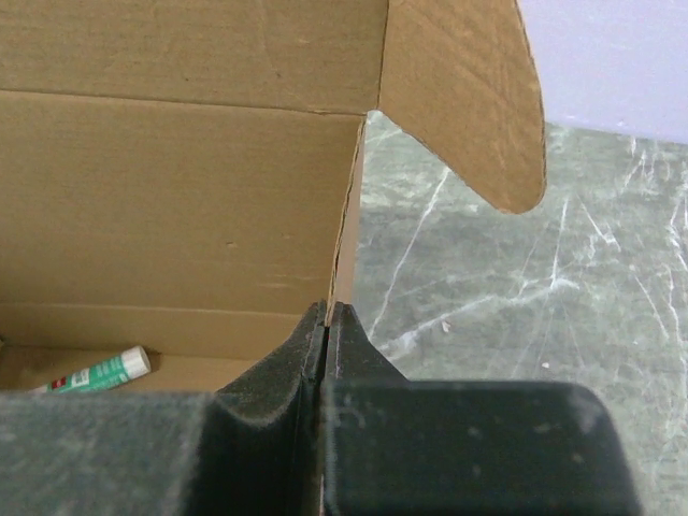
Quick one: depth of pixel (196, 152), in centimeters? 16 cm
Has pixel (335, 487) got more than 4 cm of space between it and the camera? no
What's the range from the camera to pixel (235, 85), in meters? 0.14 m
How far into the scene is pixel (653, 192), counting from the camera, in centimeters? 43 cm
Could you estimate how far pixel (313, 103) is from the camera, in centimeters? 14 cm
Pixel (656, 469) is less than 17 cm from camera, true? no
